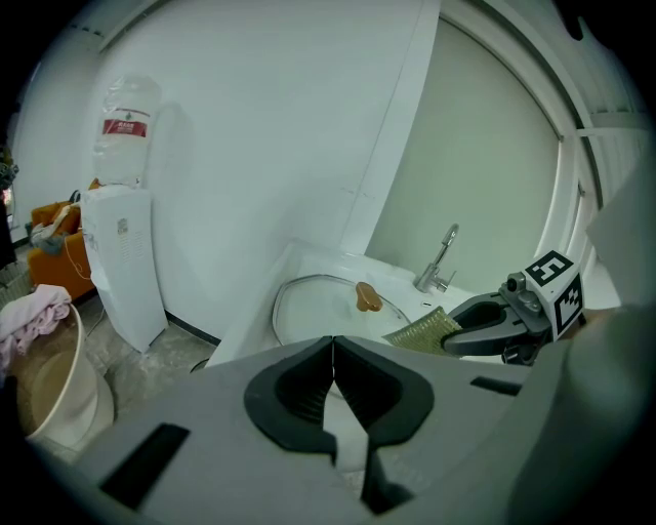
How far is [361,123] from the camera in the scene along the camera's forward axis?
0.393 metres

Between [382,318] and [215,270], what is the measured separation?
67.9 cm

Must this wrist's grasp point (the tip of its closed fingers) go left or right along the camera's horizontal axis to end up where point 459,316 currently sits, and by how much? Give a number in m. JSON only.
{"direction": "right", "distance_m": 0.171}

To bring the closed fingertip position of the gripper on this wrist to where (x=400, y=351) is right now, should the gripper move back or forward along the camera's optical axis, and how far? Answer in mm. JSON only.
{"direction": "back", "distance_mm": 33}

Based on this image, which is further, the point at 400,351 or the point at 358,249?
the point at 358,249

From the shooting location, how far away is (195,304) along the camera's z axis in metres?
0.672

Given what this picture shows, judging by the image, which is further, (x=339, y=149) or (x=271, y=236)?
(x=271, y=236)

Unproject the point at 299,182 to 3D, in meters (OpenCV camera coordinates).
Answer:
(-0.095, -0.262, 0.468)

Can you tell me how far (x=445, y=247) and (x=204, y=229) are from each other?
0.921 m

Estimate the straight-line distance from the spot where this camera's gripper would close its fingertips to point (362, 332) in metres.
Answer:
0.185

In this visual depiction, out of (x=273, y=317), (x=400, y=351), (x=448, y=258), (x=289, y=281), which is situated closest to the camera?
(x=400, y=351)

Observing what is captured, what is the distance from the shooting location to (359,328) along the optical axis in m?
0.277

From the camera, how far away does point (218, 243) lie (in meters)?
0.548

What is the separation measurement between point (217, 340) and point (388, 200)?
1.207m

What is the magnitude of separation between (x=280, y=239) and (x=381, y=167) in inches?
16.62

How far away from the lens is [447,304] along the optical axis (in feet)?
1.729

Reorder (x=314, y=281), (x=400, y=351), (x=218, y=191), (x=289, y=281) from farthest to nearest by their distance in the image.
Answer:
(x=218, y=191) → (x=314, y=281) → (x=289, y=281) → (x=400, y=351)

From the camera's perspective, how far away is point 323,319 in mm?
271

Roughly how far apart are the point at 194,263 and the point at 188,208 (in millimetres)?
247

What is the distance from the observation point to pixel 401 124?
1.258ft

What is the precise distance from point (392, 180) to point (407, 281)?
36.9 cm

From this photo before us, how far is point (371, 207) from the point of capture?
1.602 ft

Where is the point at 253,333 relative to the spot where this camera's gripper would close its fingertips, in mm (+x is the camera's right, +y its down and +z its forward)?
(-104, 38, 66)

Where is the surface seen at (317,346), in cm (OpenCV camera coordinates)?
(-0.7, 5.3, 9.1)

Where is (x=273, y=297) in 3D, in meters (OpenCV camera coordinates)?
(-0.098, 0.063, 0.258)

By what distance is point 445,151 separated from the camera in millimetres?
520

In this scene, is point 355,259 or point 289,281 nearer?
point 289,281
